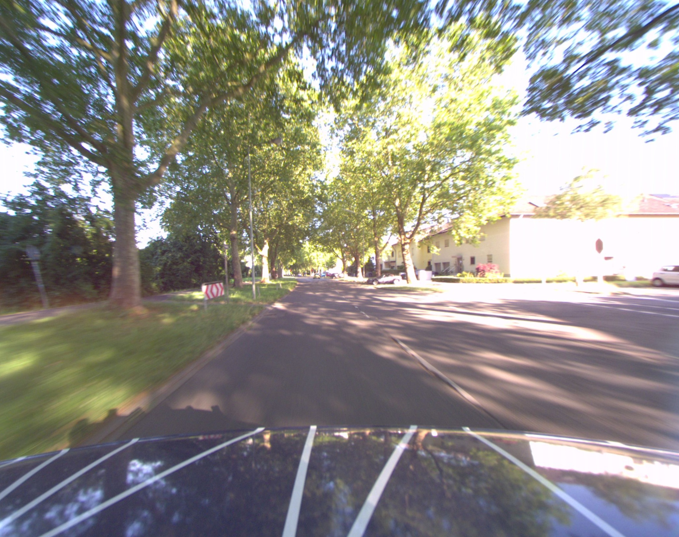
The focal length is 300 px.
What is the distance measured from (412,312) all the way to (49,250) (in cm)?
1634

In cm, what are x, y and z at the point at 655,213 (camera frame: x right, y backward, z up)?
(3150, -3303, 544)

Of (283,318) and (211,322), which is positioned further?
(283,318)

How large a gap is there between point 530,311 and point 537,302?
352 cm

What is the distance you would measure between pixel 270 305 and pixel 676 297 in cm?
2050

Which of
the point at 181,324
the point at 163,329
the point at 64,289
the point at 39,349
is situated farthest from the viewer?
the point at 64,289

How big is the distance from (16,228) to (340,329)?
16.5 metres

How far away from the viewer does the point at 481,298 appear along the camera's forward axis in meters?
16.8

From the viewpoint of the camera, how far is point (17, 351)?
5.08 metres

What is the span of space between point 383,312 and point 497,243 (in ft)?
86.6

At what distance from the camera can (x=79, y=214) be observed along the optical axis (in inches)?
607

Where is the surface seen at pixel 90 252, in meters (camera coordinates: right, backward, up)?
(-14.54, -16.02, 0.93)

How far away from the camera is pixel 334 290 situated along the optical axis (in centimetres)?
2600

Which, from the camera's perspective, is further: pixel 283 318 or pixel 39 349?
pixel 283 318

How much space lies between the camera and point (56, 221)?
13.8 metres

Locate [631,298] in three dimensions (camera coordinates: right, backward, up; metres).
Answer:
(14.33, -15.98, -1.53)

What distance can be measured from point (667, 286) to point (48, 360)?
30.8m

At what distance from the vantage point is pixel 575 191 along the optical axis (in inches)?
683

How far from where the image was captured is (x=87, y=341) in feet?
20.4

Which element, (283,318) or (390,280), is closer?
(283,318)

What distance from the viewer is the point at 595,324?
29.9ft

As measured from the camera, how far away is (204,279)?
3104cm

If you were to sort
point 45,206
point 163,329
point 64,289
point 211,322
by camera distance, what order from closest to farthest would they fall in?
point 163,329, point 211,322, point 64,289, point 45,206
